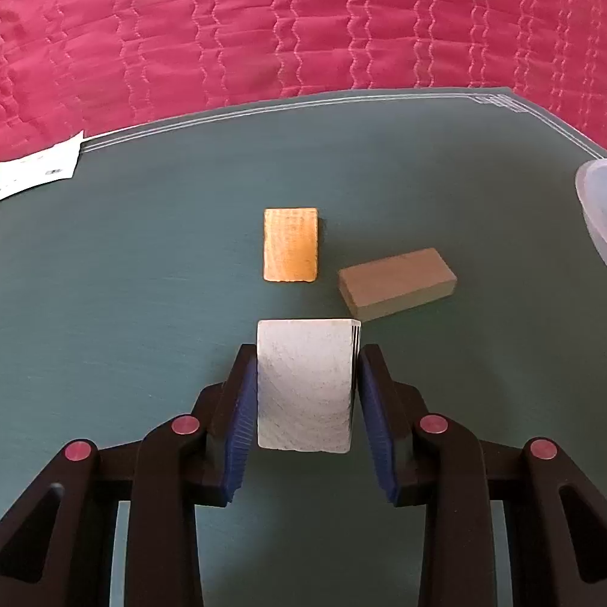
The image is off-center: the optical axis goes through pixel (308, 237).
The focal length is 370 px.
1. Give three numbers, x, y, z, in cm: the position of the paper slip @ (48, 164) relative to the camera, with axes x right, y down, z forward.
(-31.2, -10.8, 34.5)
